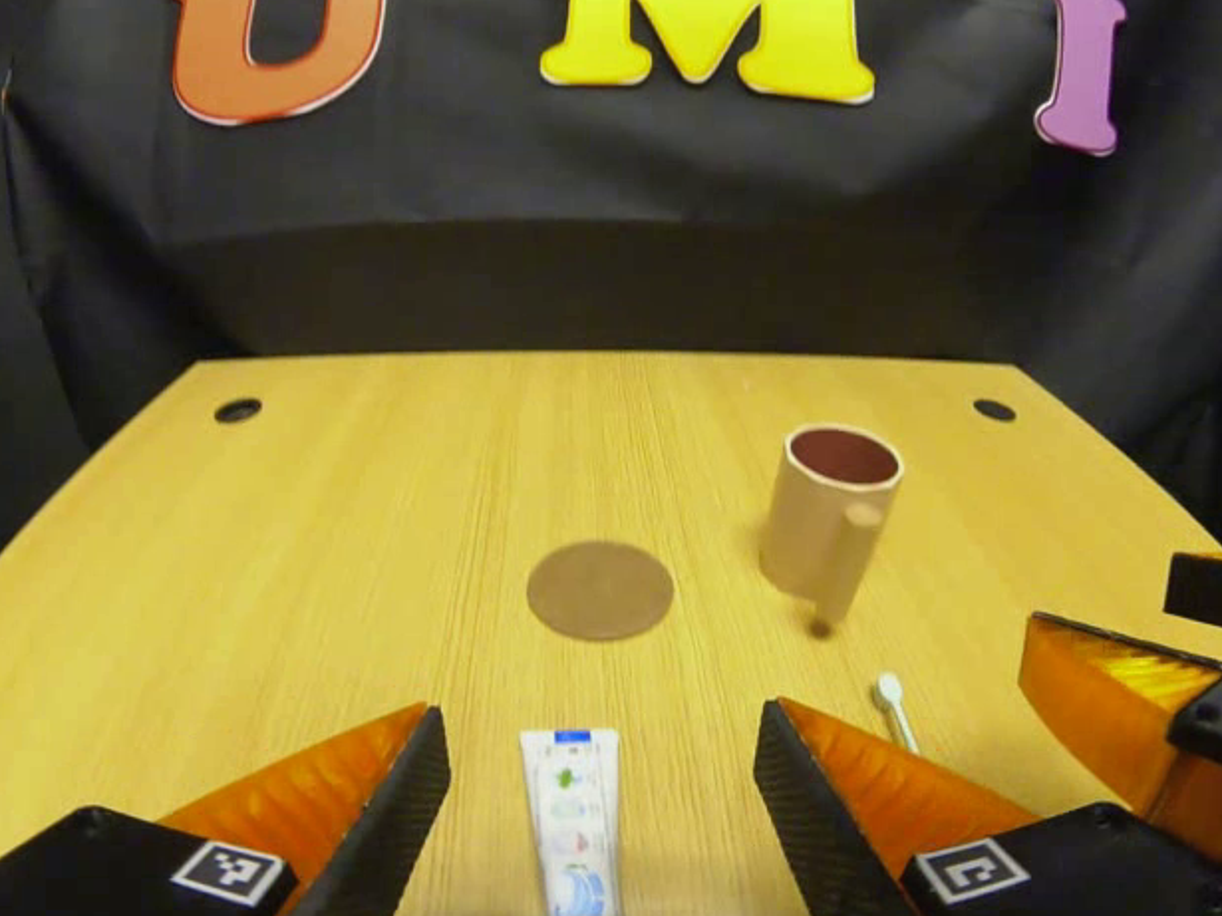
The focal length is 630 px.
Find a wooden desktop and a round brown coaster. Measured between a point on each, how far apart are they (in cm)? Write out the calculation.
Wooden desktop: at (281, 569), depth ≈ 37.8 cm
Round brown coaster: at (601, 591), depth ≈ 37.9 cm
Gap across the image ≈ 21.4 cm
Depth gap = 37.9 - 37.8 = 0.1 cm
Distance = √(gap across the image² + depth gap²) = √(21.4² + 0.1²) = 21.4 cm
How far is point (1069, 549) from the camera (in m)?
0.40
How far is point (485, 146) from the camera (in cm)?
54.3
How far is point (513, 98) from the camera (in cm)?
51.8
